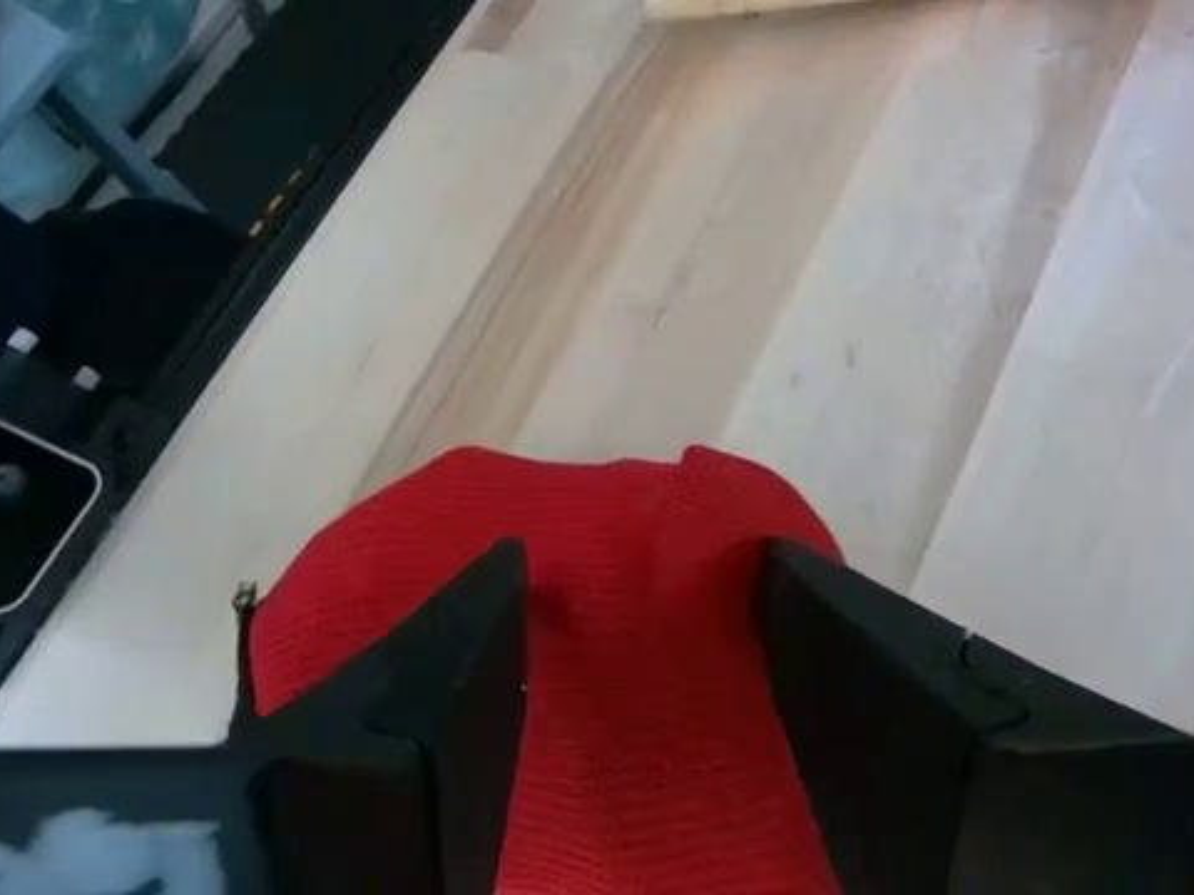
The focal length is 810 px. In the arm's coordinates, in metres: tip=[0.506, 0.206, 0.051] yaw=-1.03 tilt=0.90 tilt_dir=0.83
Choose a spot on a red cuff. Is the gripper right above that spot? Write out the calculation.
Red cuff: pixel (625, 652)
Spot straight below the gripper: (661, 581)
Error right in the image: about -0.005 m
Error up in the image: about -0.009 m
Image right, in the arm's axes = (cos(yaw), sin(yaw)) = (cos(-1.03), sin(-1.03)) = (0.515, -0.857)
Image up, in the arm's axes = (-sin(yaw), cos(yaw)) = (0.857, 0.515)
Move = error right * image right + error up * image up = -0.005 * (0.515, -0.857) + (-0.009) * (0.857, 0.515) = (-0.010, 0.000) m
Target = tip + move = (0.506, 0.206) + (-0.010, 0.000) = (0.496, 0.206) m
Distance to move = sqrt((-0.010)^2 + 0.000^2) = 0.010 m
Lined up (within 0.02 m)? 0.010 < 0.02, so yes
